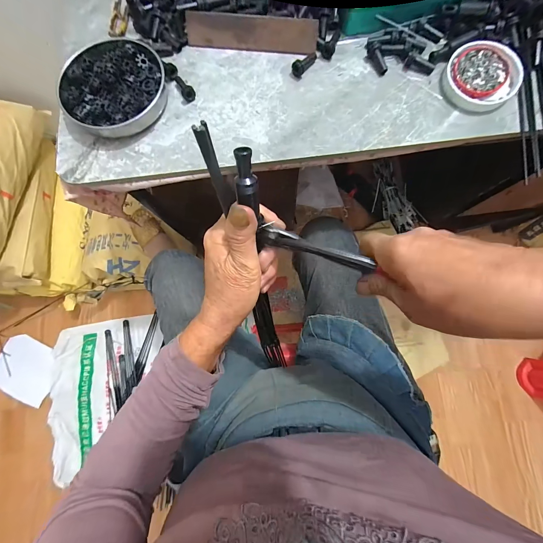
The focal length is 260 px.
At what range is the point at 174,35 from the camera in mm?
386

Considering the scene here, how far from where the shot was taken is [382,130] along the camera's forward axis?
34.9 cm

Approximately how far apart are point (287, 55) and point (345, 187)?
854mm

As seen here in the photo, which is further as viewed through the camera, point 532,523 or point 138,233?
point 532,523

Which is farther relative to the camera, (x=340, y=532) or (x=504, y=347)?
(x=504, y=347)

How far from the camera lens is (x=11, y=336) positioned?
1156 mm

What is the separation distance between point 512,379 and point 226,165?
1.34m

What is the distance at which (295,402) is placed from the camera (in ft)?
1.08

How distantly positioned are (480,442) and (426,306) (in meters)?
1.28

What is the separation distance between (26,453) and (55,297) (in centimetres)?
68.5

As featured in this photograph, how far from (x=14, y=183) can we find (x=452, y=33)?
1192 mm

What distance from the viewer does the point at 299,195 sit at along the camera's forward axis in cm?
111.0

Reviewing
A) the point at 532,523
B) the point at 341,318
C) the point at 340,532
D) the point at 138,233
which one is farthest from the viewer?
the point at 532,523

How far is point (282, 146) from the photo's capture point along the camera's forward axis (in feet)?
1.15

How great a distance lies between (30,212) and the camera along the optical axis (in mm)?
913

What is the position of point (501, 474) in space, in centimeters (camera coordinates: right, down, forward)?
(87.0, 76.8, 100.3)

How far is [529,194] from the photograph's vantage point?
3.419 ft

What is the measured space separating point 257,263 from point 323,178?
3.107 feet

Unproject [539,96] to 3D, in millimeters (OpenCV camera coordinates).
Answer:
(351, -229, 347)

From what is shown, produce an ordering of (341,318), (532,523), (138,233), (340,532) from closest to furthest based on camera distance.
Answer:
(340,532) < (341,318) < (138,233) < (532,523)

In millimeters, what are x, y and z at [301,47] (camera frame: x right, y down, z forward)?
(43, -314, 372)

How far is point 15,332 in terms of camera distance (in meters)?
1.16

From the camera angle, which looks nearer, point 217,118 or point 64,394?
point 217,118
